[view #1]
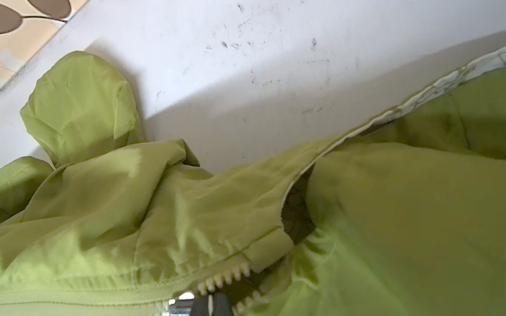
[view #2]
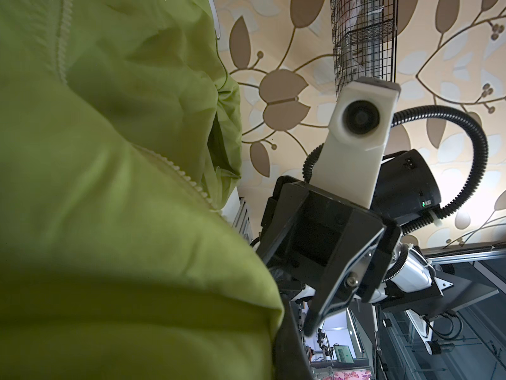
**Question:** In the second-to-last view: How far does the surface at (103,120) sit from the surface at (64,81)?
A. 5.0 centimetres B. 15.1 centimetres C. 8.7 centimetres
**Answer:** C. 8.7 centimetres

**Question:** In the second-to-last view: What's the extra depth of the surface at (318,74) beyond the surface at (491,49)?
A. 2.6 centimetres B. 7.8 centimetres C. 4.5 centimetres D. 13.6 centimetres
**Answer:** C. 4.5 centimetres

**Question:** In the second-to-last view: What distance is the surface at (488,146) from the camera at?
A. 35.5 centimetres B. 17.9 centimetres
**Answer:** B. 17.9 centimetres

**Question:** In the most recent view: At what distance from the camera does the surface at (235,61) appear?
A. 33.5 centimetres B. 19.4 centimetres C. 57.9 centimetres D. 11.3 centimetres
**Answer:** C. 57.9 centimetres

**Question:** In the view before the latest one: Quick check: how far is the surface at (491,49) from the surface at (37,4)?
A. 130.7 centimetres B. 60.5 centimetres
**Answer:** B. 60.5 centimetres

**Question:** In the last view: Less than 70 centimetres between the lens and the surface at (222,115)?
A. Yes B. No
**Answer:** A. Yes

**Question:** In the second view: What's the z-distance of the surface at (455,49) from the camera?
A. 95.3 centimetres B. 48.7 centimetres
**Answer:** B. 48.7 centimetres

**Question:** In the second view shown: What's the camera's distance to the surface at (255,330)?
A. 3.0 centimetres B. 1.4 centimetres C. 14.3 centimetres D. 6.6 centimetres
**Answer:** D. 6.6 centimetres

